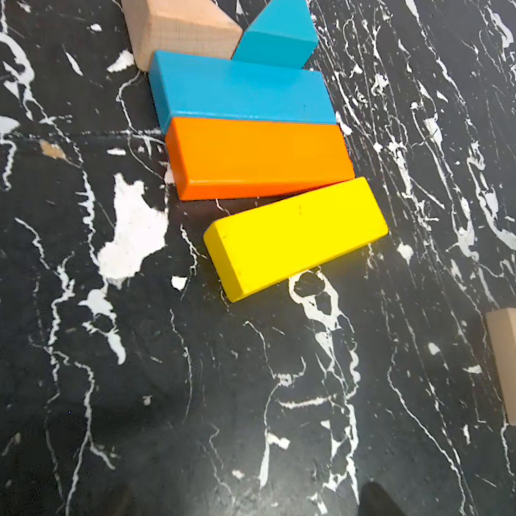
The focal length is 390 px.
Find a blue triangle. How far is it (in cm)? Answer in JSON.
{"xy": [279, 26], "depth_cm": 17.3}
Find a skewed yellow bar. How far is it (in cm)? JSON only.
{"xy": [295, 237], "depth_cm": 16.5}
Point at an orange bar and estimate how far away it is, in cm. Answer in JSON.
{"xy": [257, 157], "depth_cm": 16.8}
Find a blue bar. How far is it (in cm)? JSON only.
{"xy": [241, 91], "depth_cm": 17.3}
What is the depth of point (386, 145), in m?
0.232
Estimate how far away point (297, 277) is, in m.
0.177
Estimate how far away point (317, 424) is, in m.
0.161
